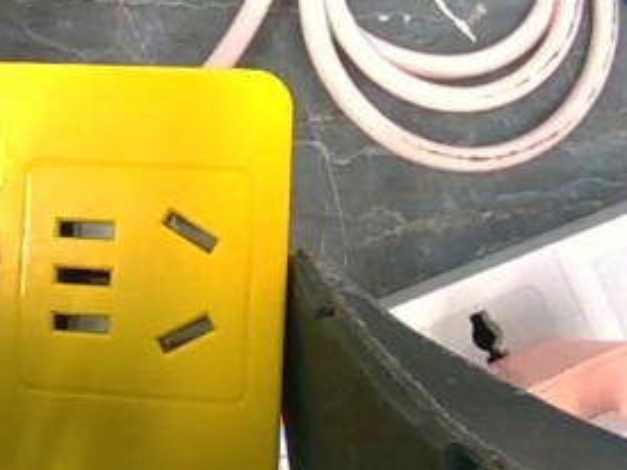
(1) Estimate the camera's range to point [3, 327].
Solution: Approximately 13.0 centimeters
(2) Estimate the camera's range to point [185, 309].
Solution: Approximately 13.2 centimeters
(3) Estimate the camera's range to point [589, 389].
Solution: Approximately 23.1 centimeters
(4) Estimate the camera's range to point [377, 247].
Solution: Approximately 29.9 centimeters
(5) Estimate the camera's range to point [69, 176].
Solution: Approximately 13.2 centimeters
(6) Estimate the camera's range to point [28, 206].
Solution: Approximately 13.1 centimeters
